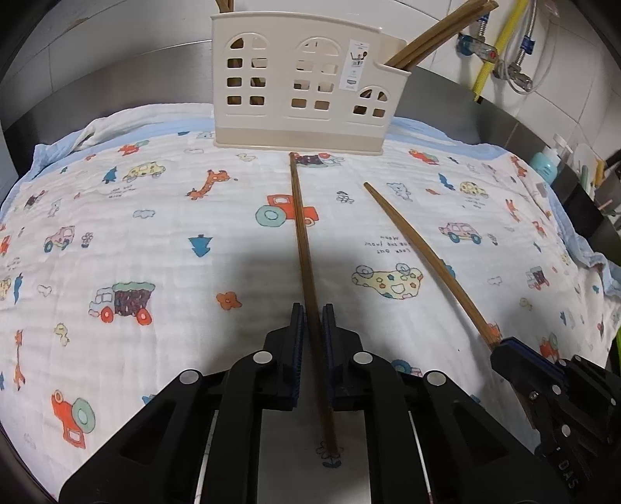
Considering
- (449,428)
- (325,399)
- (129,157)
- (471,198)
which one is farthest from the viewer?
(471,198)

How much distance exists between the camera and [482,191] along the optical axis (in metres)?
0.262

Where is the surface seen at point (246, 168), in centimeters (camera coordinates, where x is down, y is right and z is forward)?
(-7.4, -6.0, 20.1)

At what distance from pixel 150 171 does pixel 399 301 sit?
0.797 feet

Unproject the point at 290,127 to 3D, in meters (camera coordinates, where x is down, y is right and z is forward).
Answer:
(-0.121, -0.022, 0.213)

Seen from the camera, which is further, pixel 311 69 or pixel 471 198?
pixel 471 198

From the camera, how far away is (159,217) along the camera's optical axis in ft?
0.500

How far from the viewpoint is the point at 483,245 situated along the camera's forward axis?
0.631 ft

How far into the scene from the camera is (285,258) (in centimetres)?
14.9

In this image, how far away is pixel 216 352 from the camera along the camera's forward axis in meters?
0.107

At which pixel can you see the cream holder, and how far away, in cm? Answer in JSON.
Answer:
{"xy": [307, 89], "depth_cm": 18.3}

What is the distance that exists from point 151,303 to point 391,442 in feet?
0.444

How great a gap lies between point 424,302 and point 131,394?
18.4 cm

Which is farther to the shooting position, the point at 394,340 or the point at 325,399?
the point at 394,340

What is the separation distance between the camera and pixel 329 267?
15.0cm

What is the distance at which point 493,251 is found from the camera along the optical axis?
19.1cm

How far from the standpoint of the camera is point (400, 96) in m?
0.199

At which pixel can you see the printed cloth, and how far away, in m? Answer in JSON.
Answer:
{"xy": [117, 217], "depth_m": 0.145}

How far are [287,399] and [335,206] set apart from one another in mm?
147
